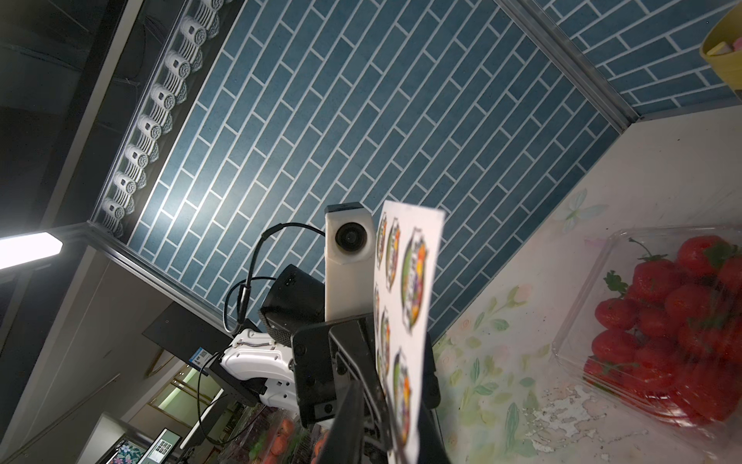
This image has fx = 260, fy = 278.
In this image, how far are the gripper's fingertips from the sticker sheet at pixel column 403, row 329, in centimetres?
About 2.7 centimetres from the sticker sheet at pixel column 403, row 329.
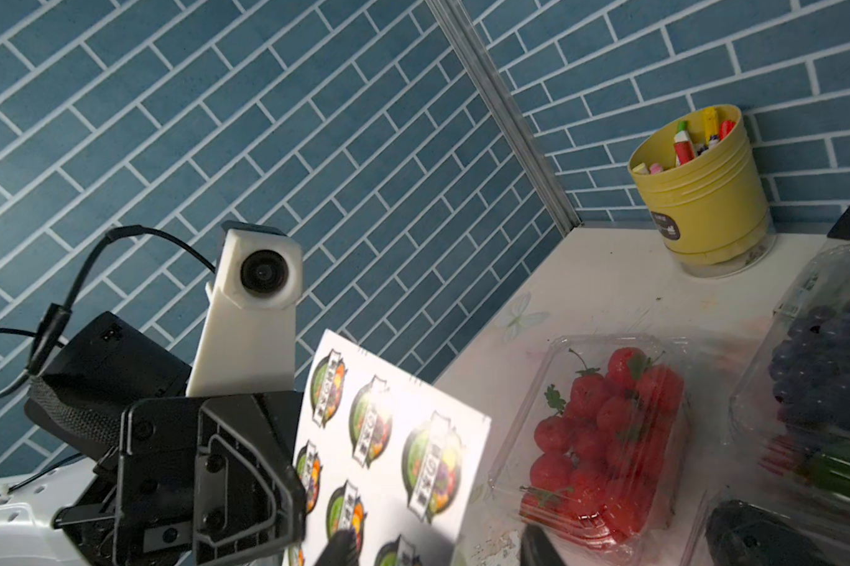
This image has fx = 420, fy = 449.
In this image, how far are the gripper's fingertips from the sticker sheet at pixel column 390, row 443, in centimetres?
About 2.8 centimetres from the sticker sheet at pixel column 390, row 443.
